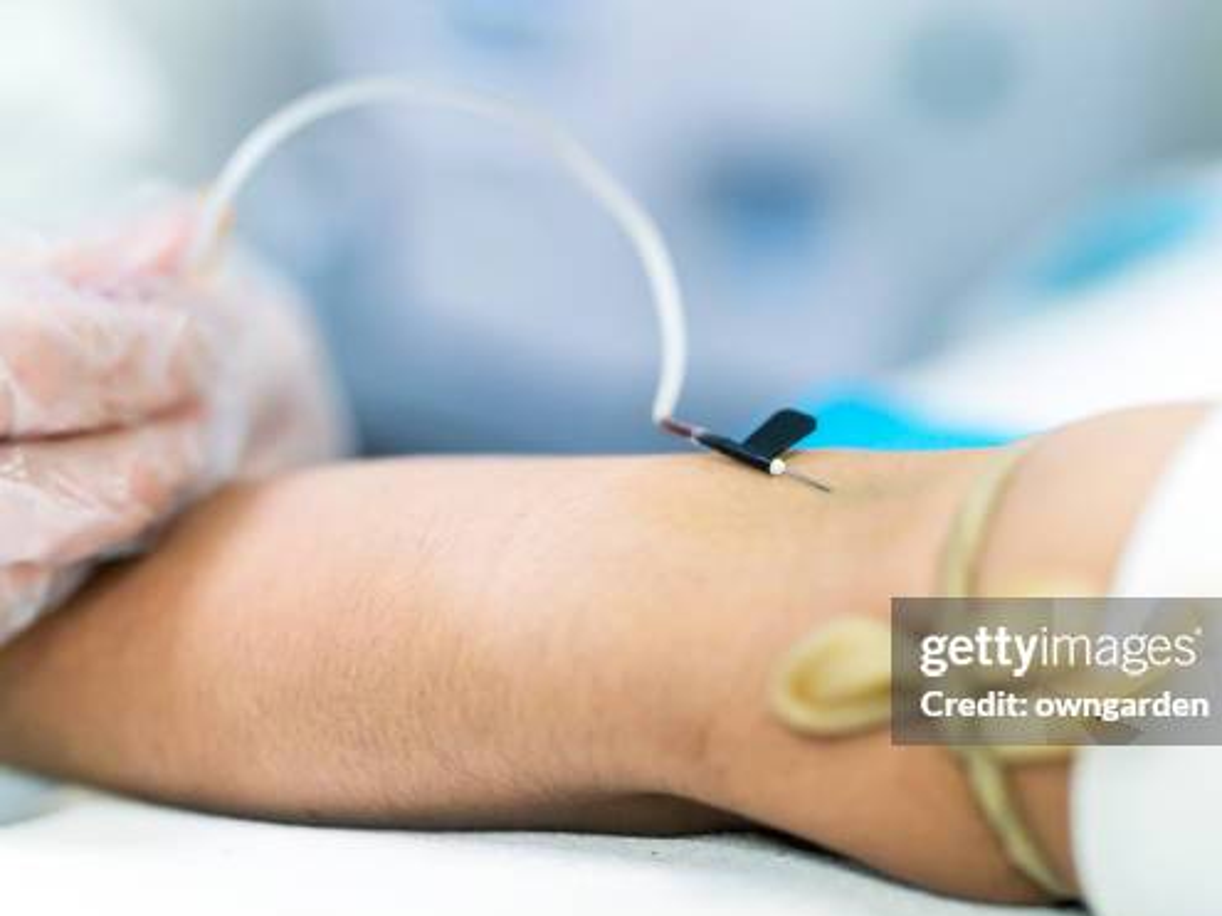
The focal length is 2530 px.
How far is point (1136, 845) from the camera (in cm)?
50.6
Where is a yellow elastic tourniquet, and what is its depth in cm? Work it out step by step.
Position in the image: (865, 685)
Opposite edges: (880, 620), (1057, 897)
Size in pixels = √((1057 − 880)² + (897 − 620)²) = 329 px
Actual size ≈ 6.8 cm
Depth = focal length × actual size ÷ size in pixels = 2530 × 6.8 ÷ 329 = 52.3 cm
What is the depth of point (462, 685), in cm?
56.9
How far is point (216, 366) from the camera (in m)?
0.659
